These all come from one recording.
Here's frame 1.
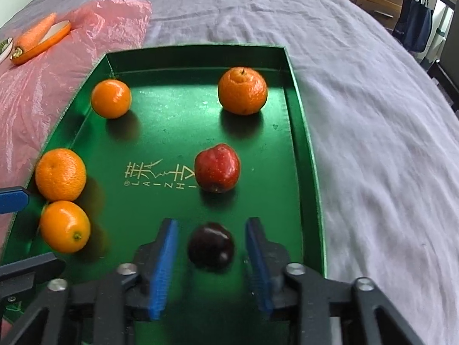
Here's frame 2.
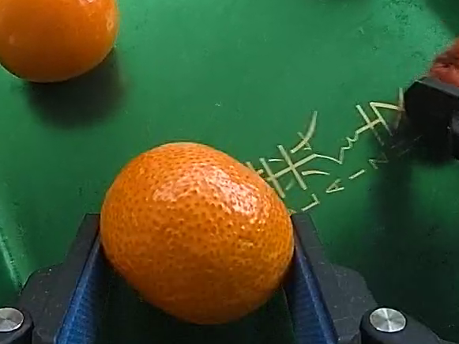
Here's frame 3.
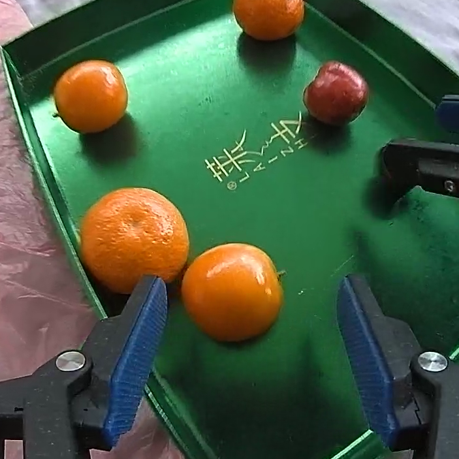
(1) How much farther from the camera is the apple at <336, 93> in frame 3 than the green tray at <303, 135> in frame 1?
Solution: 3.1cm
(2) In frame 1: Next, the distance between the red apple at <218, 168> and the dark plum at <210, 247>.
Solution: Approximately 5.1cm
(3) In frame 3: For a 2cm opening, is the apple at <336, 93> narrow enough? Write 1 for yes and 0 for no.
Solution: 0
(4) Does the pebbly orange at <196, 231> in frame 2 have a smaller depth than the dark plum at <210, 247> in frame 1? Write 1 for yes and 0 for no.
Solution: 1
